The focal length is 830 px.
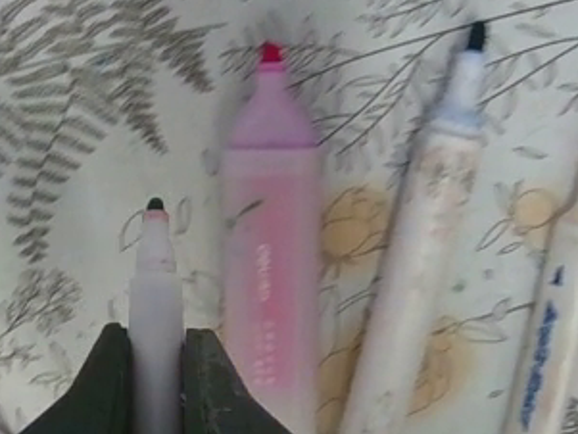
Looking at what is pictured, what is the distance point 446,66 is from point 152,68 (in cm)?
7.2

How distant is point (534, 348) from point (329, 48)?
8.9 centimetres

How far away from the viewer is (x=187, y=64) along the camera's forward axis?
0.208 meters

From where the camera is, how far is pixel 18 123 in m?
0.208

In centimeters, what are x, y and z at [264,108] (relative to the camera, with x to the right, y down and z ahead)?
(-0.7, -2.6, 19.9)

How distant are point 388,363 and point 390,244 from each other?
0.030 metres

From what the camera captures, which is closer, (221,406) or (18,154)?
(221,406)

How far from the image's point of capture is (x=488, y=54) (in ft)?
0.687

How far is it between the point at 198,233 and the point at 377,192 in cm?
4.6

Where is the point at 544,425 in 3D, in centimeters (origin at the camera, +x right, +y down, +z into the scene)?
(6.2, 5.2, 21.3)

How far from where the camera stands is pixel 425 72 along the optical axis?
0.690 ft

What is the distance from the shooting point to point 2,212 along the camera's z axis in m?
0.212

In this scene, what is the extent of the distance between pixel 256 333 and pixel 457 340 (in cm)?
5.3

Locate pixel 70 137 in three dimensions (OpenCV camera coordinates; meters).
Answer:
(-0.057, -0.021, 0.209)

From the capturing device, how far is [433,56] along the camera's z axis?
0.210 metres

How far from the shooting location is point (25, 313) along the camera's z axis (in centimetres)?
21.6

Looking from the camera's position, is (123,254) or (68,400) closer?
(68,400)

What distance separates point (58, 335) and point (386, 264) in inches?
3.48

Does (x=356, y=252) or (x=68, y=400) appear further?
(x=356, y=252)

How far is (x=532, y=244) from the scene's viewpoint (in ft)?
0.715

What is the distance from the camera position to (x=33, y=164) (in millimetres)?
210
